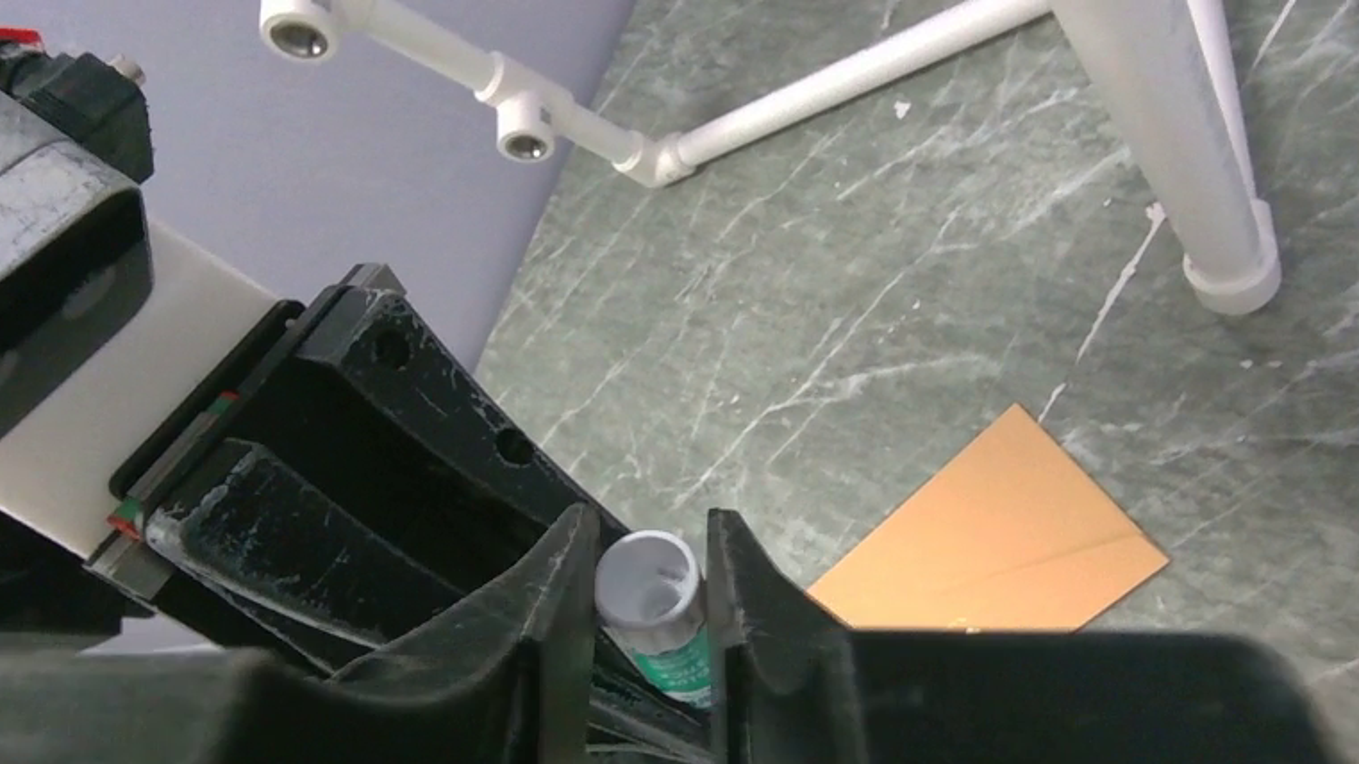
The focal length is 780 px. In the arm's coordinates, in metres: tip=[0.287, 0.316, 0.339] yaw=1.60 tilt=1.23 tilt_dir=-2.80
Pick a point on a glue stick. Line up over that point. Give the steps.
Glue stick: at (645, 570)
Where the gripper would land: (1111, 580)
Error right in the picture ≈ 0.002 m
Error up in the picture ≈ -0.009 m
Picture right, in the arm's axes = (cos(yaw), sin(yaw)) = (cos(1.60), sin(1.60)) = (-0.029, 1.000)
Picture up, in the arm's axes = (-sin(yaw), cos(yaw)) = (-1.000, -0.029)
Move = error right · picture right + error up · picture up = 0.002 · (-0.029, 1.000) + (-0.009) · (-1.000, -0.029) = (0.009, 0.002) m
Target = tip + move = (0.287, 0.316) + (0.009, 0.002) = (0.296, 0.318) m
Length of the move = √(0.009² + 0.002²) = 0.009 m
Lined up before moving (within 0.02 m)? 0.009 < 0.02, so yes
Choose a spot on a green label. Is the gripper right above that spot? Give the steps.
Green label: at (677, 670)
Where the gripper would land: (1111, 580)
Error right in the picture ≈ -0.001 m
Error up in the picture ≈ -0.027 m
Picture right, in the arm's axes = (cos(yaw), sin(yaw)) = (cos(1.60), sin(1.60)) = (-0.029, 1.000)
Picture up, in the arm's axes = (-sin(yaw), cos(yaw)) = (-1.000, -0.029)
Move = error right · picture right + error up · picture up = -0.001 · (-0.029, 1.000) + (-0.027) · (-1.000, -0.029) = (0.027, 0.000) m
Target = tip + move = (0.287, 0.316) + (0.027, 0.000) = (0.314, 0.316) m
Length of the move = √(0.027² + 0.000²) = 0.027 m
Lined up (within 0.02 m)? 0.027 ≥ 0.02, so no
